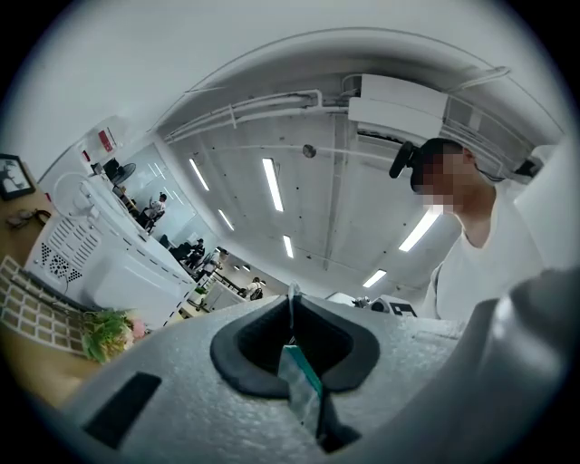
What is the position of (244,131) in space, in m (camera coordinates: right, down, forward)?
(-1.119, -2.355, 2.858)

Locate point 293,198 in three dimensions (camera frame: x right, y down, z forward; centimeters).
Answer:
(8.7, -82.4, 370.8)

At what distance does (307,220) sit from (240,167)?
2.628 m

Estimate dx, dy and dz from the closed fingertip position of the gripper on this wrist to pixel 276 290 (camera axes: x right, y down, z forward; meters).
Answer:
(-0.538, 2.474, 5.102)

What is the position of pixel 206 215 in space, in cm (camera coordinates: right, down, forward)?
(-366.0, -55.3, 542.6)

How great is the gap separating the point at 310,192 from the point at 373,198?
1.462 meters

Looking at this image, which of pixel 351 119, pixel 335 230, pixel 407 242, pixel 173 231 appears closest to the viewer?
pixel 351 119

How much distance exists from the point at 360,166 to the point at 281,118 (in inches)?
69.12

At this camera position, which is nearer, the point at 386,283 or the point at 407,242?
the point at 407,242

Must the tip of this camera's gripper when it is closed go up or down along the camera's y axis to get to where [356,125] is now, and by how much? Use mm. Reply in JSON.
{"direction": "up", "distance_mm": 1525}

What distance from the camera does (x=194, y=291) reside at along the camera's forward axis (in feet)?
3.108

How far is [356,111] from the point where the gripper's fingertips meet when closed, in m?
1.790

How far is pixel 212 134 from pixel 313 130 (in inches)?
125.08

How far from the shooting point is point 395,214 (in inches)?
92.26

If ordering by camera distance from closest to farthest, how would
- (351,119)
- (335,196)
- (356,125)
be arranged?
(351,119) < (356,125) < (335,196)

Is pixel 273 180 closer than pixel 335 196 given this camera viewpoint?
Yes

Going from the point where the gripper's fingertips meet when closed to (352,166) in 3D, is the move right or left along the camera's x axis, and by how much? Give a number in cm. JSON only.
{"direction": "right", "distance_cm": 110.1}

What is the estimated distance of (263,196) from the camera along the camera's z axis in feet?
14.192

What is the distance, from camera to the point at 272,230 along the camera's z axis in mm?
5539

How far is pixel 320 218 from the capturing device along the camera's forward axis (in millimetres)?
3734

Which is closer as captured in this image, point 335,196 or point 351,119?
point 351,119

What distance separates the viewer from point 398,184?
6.436 ft

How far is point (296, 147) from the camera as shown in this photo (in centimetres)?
190.0

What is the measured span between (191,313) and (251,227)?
18.778ft

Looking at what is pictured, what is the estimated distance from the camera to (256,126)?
260.5 cm

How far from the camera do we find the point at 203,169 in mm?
4498

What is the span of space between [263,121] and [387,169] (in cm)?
261.0
